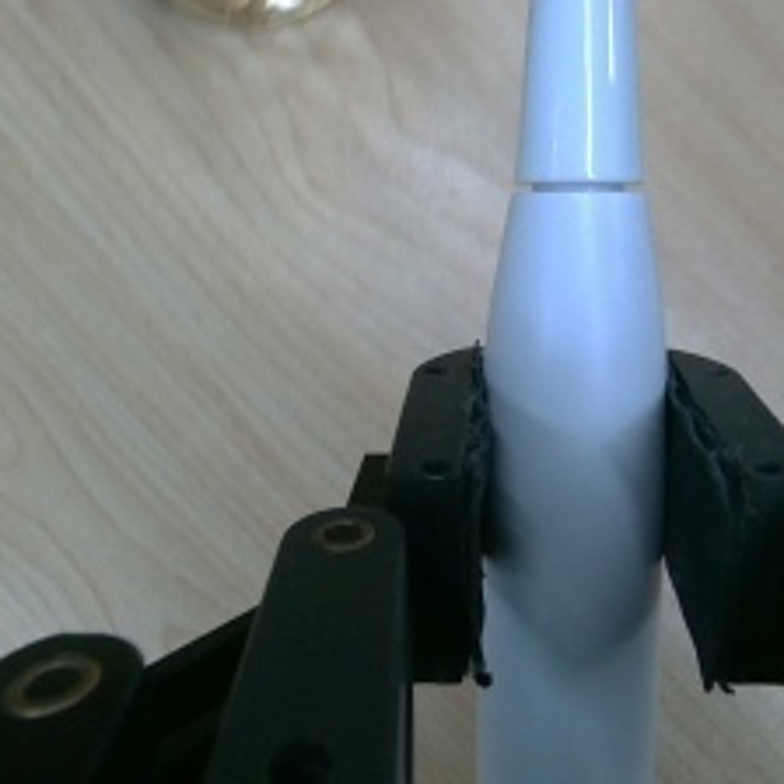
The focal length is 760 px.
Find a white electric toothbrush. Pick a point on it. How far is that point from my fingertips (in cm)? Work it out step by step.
Where the fingertips would meet: pixel (566, 407), depth ~ 11.2 cm
White electric toothbrush: pixel (575, 348), depth ~ 8.8 cm
Forward = object depth - fingertip depth = 8.8 - 11.2 = -2.4 cm
Right of the fingertips ~ -0.1 cm
Down from the fingertips ~ -0.8 cm
Straight-line distance = sqrt(forward**2 + right**2 + down**2) = sqrt((-2.4)**2 + (-0.1)**2 + (-0.8)**2) = 2.5 cm
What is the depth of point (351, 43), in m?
0.18
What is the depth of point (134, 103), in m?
0.18
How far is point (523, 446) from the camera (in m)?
0.09
